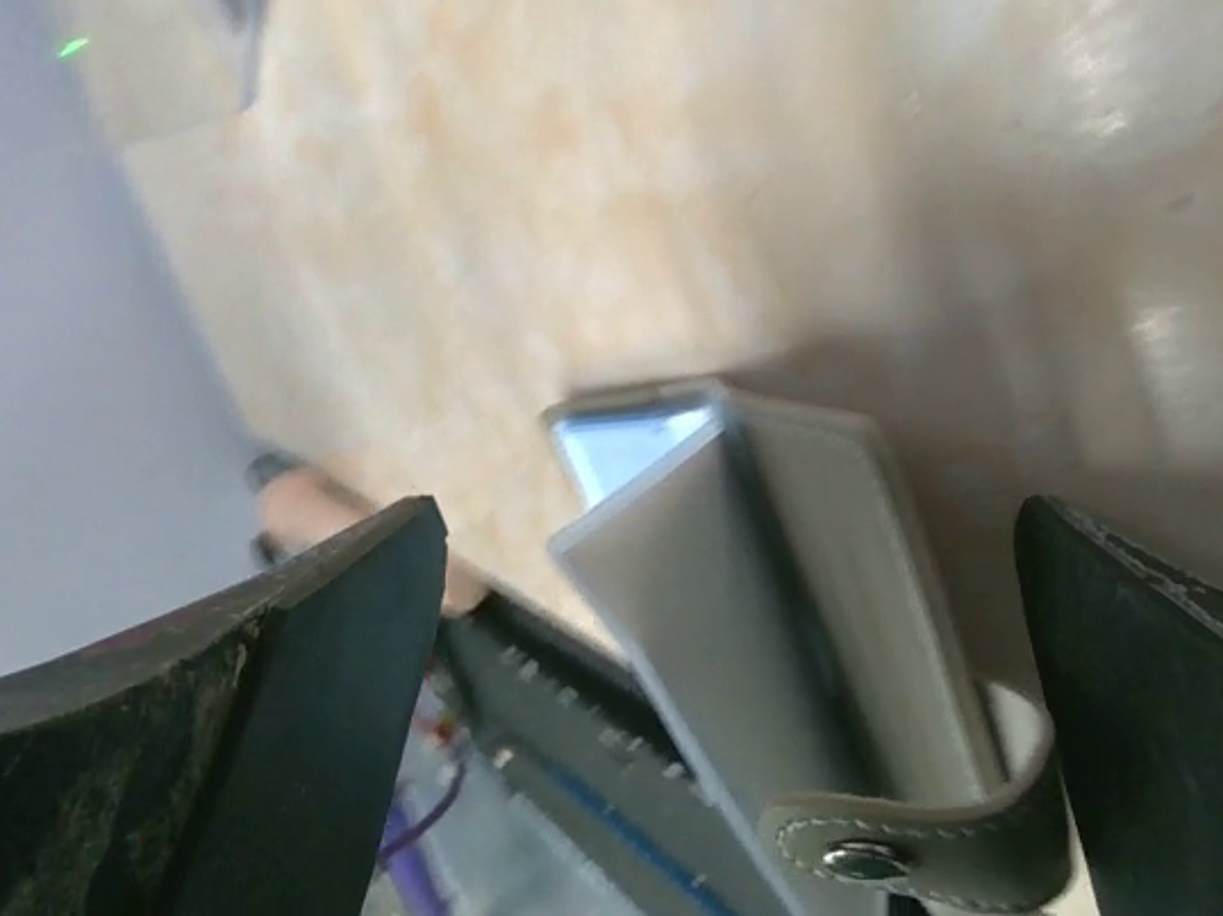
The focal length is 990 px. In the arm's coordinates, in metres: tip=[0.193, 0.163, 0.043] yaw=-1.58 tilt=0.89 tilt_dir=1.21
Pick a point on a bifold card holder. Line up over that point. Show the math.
Bifold card holder: pixel (746, 558)
Going straight down, the gripper lands at: (833, 454)
Offset right in the image ≈ -0.012 m
Offset up in the image ≈ -0.027 m
Image right, in the arm's axes = (cos(yaw), sin(yaw)) = (cos(-1.58), sin(-1.58)) = (-0.009, -1.000)
Image up, in the arm's axes = (-sin(yaw), cos(yaw)) = (1.000, -0.009)
Move = offset right × image right + offset up × image up = -0.012 × (-0.009, -1.000) + (-0.027) × (1.000, -0.009) = (-0.027, 0.012) m
Goal = tip + move = (0.193, 0.163) + (-0.027, 0.012) = (0.166, 0.175) m
Length of the move = √((-0.027)² + 0.012²) = 0.030 m
Lined up already (within 0.02 m)? 0.030 ≥ 0.02, so no
